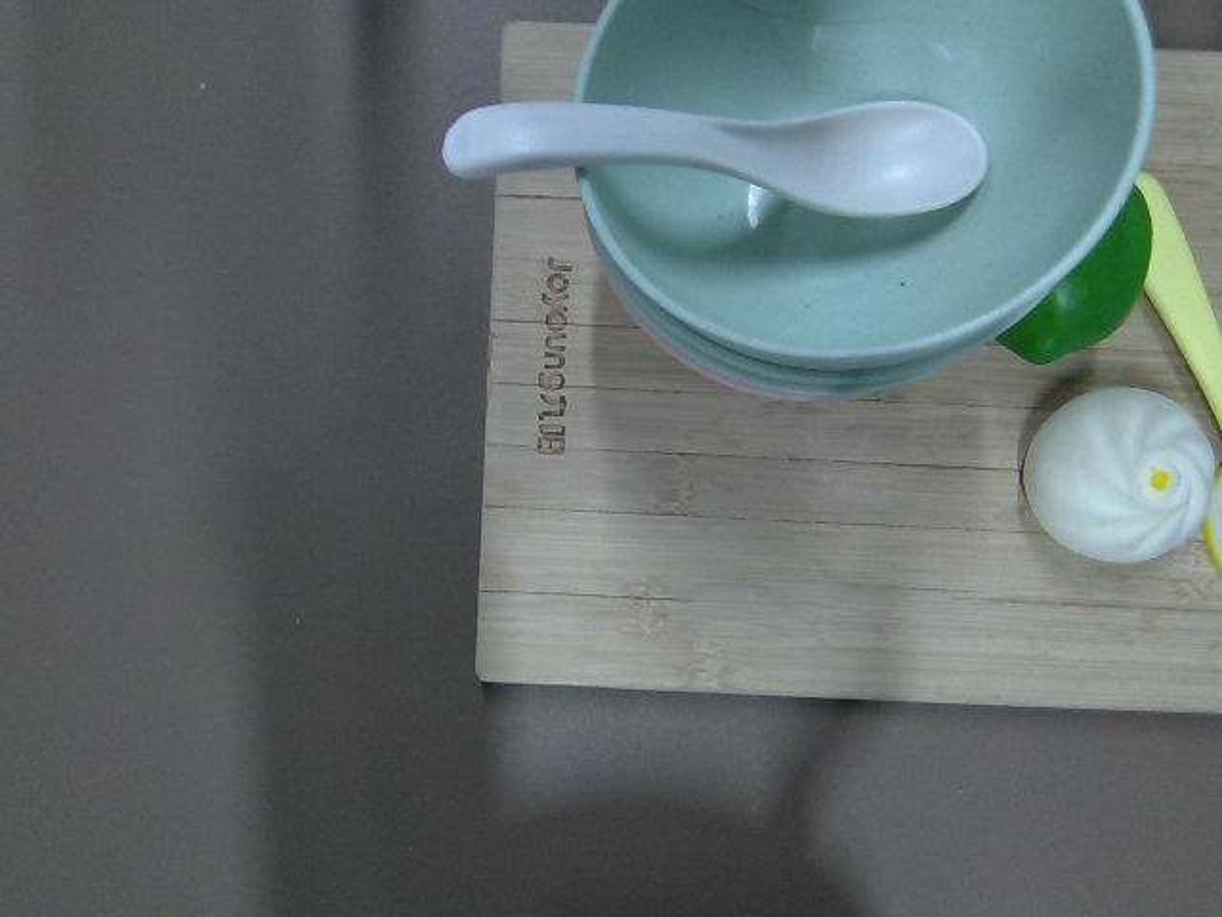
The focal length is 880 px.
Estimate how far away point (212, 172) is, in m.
0.329
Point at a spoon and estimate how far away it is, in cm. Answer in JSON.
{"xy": [858, 172], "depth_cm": 24.9}
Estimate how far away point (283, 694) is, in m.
0.331
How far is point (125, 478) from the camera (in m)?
0.331
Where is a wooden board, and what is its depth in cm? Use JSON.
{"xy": [764, 574], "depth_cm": 31.9}
